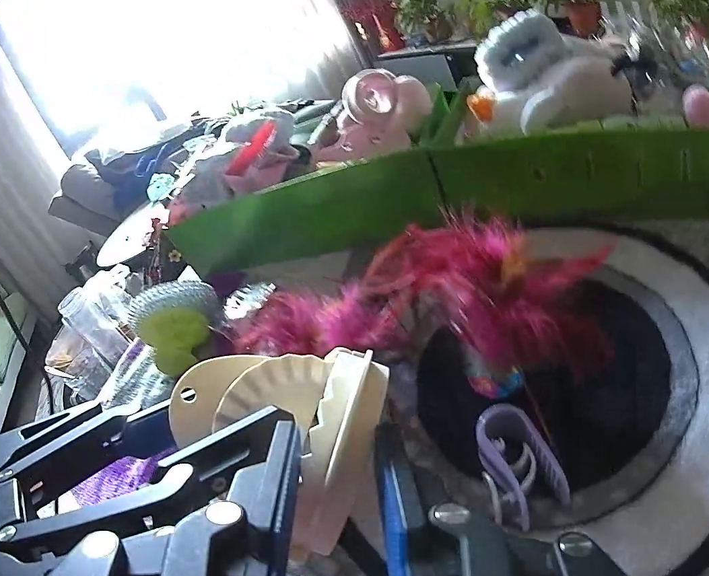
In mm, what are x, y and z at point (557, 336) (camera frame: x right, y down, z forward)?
(72, 16, 133)

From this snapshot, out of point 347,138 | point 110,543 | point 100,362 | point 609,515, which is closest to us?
point 110,543

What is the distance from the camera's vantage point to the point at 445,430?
7.38 inches

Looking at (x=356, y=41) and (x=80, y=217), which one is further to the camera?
(x=356, y=41)

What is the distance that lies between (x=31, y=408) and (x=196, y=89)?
6.915ft

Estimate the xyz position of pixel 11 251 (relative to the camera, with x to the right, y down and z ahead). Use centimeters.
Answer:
(-216.2, -30.6, 196.6)

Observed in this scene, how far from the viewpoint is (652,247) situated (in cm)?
21.9

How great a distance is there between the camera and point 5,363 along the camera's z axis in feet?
4.982

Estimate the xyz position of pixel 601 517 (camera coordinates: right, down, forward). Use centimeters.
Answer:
(10.1, 8.8, 12.5)

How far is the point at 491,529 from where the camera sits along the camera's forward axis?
0.067 metres

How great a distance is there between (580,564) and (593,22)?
1.692 m

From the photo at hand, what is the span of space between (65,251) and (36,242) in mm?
217

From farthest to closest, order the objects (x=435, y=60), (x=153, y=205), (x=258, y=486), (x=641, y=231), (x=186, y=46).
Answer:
(x=186, y=46) > (x=435, y=60) > (x=153, y=205) > (x=641, y=231) > (x=258, y=486)

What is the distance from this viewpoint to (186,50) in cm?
215.7

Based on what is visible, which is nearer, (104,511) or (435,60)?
(104,511)

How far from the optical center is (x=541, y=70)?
0.856 ft

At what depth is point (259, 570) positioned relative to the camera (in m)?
0.061

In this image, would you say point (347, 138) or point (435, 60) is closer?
point (347, 138)

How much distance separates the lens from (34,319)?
2.105 metres

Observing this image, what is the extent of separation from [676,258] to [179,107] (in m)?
2.722

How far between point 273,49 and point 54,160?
1540 mm

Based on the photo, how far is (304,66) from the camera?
2.472 meters

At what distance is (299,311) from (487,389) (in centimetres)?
10.4
